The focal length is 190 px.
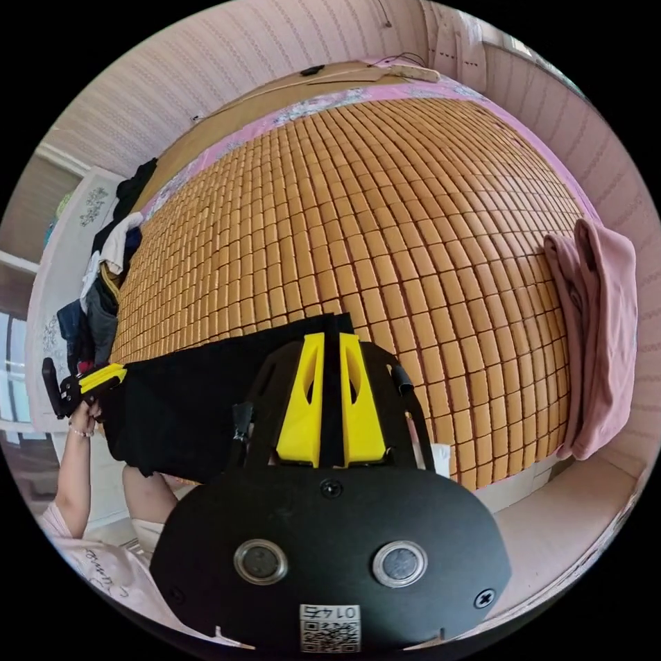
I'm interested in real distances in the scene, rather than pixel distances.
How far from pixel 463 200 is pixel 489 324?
8.77 inches

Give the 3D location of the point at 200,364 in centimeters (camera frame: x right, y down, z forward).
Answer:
(-24.3, 6.1, 30.9)

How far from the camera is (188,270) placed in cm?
38.3

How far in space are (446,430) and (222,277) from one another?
462mm

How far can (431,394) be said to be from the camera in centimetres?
23.0

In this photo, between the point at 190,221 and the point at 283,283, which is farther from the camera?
the point at 190,221

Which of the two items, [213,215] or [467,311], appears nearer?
[467,311]

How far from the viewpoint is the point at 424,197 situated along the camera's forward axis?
266 millimetres

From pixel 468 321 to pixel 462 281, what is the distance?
59 millimetres

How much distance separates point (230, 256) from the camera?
0.348 metres

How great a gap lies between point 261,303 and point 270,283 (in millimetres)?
37

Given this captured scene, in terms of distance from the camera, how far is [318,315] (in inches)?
10.77

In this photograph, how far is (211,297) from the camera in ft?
1.119

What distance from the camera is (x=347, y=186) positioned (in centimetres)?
30.5

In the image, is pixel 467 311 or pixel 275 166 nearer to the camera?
pixel 467 311

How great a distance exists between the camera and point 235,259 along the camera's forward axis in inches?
13.50

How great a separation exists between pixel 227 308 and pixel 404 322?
301 mm

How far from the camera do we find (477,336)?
0.222 metres

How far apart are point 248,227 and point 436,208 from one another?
1.172 feet

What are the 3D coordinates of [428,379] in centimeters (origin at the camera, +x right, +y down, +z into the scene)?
(13.2, 6.4, 23.4)

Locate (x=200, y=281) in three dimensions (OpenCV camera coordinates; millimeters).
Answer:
(-284, -109, 362)
